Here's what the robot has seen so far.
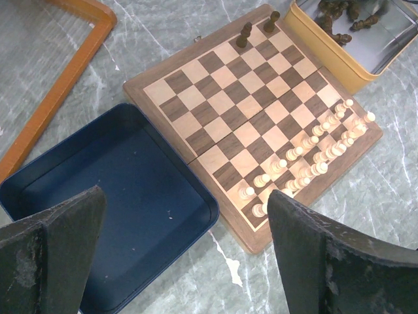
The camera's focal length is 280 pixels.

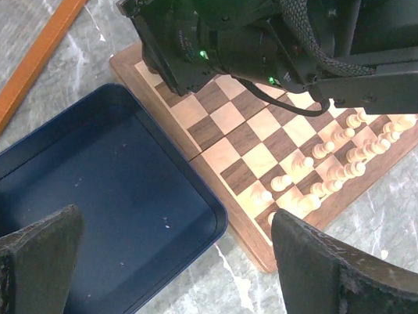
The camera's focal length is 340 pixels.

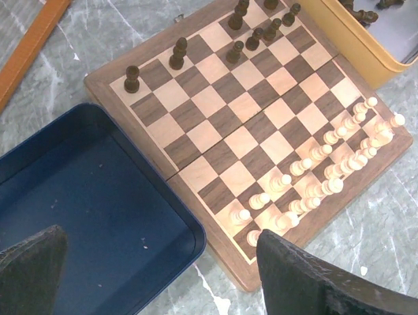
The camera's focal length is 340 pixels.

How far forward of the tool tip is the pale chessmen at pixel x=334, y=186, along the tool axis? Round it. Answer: 14 centimetres
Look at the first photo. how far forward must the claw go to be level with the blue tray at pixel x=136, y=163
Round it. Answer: 16 centimetres
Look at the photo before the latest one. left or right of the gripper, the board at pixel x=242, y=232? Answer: right
